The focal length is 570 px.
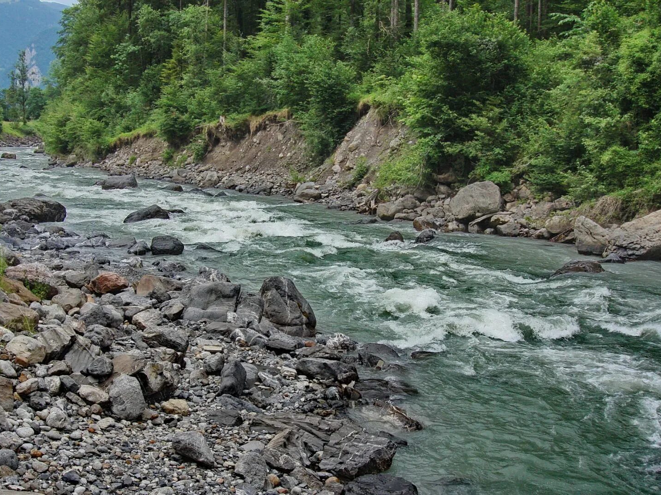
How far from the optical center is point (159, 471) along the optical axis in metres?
5.56

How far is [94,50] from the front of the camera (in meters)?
57.1

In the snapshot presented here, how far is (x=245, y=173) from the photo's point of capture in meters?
37.8

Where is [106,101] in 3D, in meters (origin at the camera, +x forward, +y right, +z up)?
(54.45, -21.71, 14.14)

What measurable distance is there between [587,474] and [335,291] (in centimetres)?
761

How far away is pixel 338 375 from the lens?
28.3ft

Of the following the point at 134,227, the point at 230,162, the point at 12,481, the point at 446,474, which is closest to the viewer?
the point at 12,481

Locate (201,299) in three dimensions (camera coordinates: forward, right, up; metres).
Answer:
(11.19, -2.56, -1.04)

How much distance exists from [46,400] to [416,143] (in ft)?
77.4

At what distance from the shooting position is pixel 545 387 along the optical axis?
8800mm

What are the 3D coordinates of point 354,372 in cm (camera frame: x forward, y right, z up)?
(876, 36, -193)

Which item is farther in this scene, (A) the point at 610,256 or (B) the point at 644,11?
(B) the point at 644,11

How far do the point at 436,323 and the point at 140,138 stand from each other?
4222 centimetres

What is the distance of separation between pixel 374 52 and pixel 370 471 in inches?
1320

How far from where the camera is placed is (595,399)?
8361 millimetres

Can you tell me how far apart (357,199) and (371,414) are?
20387 mm

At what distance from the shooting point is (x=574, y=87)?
22206mm

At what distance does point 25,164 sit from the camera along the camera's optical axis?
155 ft

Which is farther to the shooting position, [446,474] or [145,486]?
[446,474]

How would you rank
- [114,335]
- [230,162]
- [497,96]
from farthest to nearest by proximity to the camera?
[230,162]
[497,96]
[114,335]

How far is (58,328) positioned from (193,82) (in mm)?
42098

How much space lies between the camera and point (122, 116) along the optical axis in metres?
53.1

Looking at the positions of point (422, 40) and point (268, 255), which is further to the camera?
point (422, 40)
